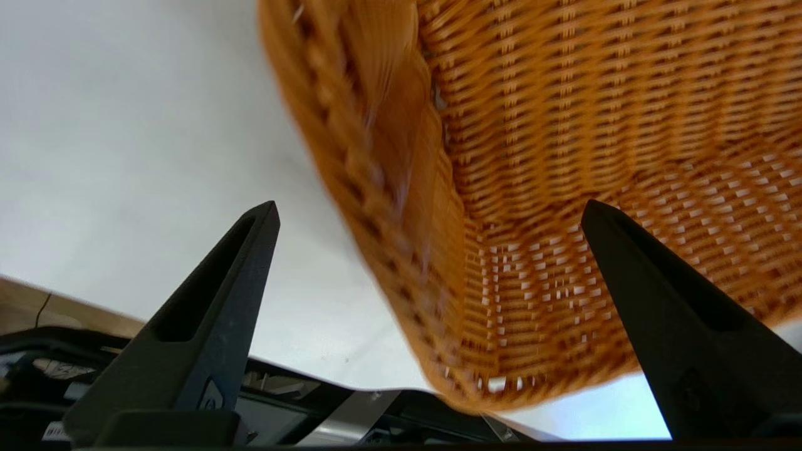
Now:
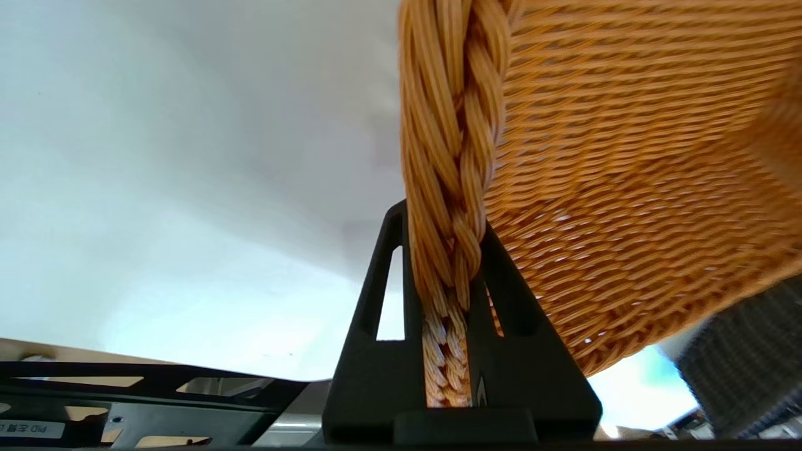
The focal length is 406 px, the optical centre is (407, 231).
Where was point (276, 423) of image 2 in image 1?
[319, 427]
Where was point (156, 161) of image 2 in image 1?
[265, 165]
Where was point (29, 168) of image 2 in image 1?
[161, 162]
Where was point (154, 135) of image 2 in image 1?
[268, 141]
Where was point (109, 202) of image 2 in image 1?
[219, 198]
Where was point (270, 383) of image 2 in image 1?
[317, 387]
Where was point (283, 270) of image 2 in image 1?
[356, 278]
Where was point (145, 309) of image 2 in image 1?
hidden
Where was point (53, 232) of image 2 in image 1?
[168, 219]
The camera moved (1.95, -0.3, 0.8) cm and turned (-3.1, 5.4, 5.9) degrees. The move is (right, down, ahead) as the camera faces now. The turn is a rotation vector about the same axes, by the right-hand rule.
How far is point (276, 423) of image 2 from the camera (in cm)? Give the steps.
In image 1: (319, 427)
Lens distortion: small
Corrected for the turn = (319, 427) rotated by (3.1, -5.4, -5.9) degrees = (301, 415)
Parallax in x = 301 - 276 = 25 px
Pixels from centre = 301 - 407 = -106 px
Depth = (focal length * move right - pixels from centre * move ahead) / parallax = (406 * 1.95 - (-106) * 0.8) / 25 = (791.7 - (-84.8)) / 25 = 876.5 / 25 = 35.1 cm
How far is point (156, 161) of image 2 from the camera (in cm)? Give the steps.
In image 1: (265, 165)
Lens distortion: small
Corrected for the turn = (265, 165) rotated by (3.1, -5.4, -5.9) degrees = (211, 157)
Parallax in x = 211 - 156 = 55 px
Pixels from centre = 211 - 407 = -196 px
Depth = (focal length * move right - pixels from centre * move ahead) / parallax = (406 * 1.95 - (-196) * 0.8) / 55 = (791.7 - (-156.8)) / 55 = 948.5 / 55 = 17.2 cm
